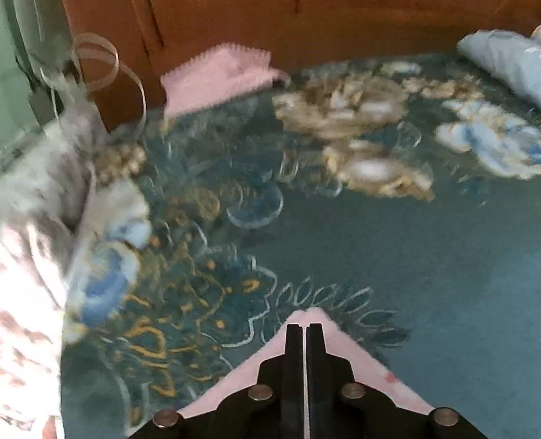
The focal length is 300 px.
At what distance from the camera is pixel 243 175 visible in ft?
1.044

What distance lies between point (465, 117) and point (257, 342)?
1.348ft

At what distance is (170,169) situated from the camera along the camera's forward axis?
0.346 metres

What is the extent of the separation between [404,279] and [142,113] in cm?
53.6

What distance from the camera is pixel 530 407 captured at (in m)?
0.106

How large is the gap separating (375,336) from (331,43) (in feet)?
1.875

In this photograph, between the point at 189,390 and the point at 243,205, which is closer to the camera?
the point at 189,390

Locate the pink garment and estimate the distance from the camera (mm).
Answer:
[363, 369], 140 mm

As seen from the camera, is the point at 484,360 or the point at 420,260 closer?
the point at 484,360

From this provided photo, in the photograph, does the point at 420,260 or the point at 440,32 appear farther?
the point at 440,32

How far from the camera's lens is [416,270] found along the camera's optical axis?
0.202 m

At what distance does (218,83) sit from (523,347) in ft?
1.739

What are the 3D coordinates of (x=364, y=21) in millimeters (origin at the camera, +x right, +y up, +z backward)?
(181, 424, -510)

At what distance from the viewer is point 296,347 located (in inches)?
3.79

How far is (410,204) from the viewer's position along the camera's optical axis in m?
0.253

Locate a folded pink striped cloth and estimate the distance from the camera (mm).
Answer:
[222, 76], 474 mm

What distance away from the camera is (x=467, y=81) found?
43.8cm

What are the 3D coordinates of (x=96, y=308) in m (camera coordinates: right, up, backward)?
(-0.156, -0.072, -0.225)

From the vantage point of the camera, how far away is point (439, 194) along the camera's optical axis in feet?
0.842
